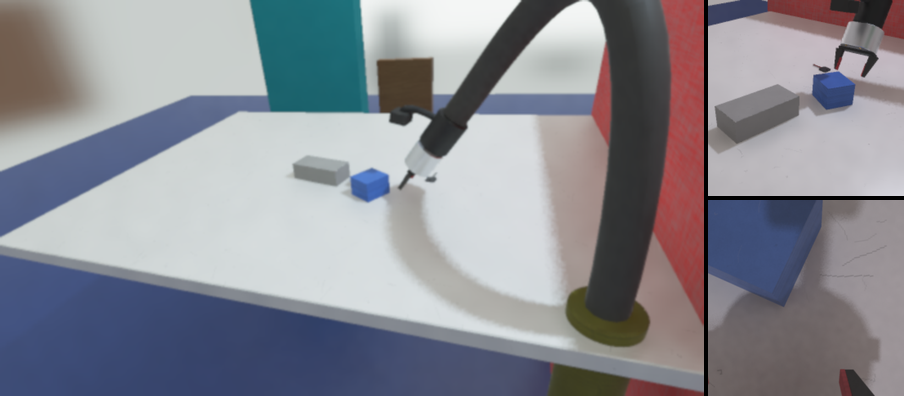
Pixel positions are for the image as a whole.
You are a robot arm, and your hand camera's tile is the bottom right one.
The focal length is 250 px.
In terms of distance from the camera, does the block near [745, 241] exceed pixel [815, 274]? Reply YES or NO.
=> NO
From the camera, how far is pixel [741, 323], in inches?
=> That's 6.0 inches.
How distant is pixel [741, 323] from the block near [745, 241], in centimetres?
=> Close to 5.7 centimetres.
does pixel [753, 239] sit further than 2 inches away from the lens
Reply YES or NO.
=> YES
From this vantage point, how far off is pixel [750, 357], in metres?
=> I'd say 0.150 metres.
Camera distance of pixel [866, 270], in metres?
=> 0.157 metres, roughly.
